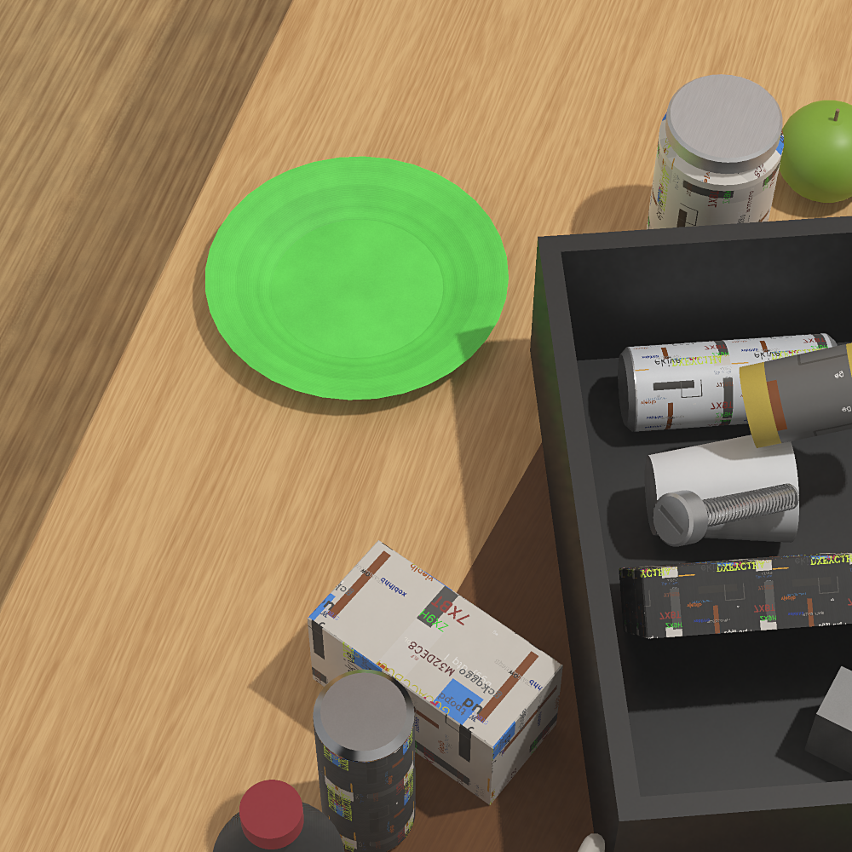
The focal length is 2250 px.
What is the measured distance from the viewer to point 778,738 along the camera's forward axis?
1.30 meters

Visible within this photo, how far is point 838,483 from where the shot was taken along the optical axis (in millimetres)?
1400

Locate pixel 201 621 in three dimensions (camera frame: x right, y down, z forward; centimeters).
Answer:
(-13.5, 11.8, 135.2)

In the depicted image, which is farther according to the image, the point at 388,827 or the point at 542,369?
the point at 542,369

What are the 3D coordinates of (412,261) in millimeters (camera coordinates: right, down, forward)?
(-9, -110, 1495)

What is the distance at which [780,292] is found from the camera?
4.615 feet

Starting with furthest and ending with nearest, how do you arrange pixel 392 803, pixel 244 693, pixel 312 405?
pixel 312 405
pixel 244 693
pixel 392 803

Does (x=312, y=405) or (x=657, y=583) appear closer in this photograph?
(x=657, y=583)

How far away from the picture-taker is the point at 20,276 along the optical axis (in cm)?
257.5

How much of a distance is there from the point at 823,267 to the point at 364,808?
1.474 ft

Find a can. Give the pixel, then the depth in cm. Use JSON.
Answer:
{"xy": [366, 759], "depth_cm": 115.9}

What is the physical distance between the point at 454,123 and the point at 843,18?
298mm

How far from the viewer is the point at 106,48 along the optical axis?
2765 millimetres

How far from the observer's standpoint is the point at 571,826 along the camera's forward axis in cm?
127.9

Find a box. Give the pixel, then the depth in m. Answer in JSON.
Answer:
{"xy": [442, 667], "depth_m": 1.248}

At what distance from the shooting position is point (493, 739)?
122.4 centimetres

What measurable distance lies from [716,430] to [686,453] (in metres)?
0.08

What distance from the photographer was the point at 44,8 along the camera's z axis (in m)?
2.80

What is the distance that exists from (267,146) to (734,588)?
504 mm
